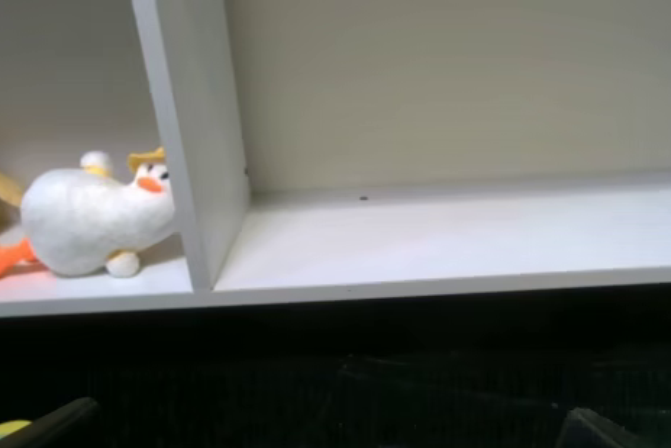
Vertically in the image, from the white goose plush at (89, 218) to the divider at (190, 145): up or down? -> Up.
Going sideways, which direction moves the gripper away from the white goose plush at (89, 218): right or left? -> Right.
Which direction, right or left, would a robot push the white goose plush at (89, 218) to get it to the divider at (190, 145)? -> Right.
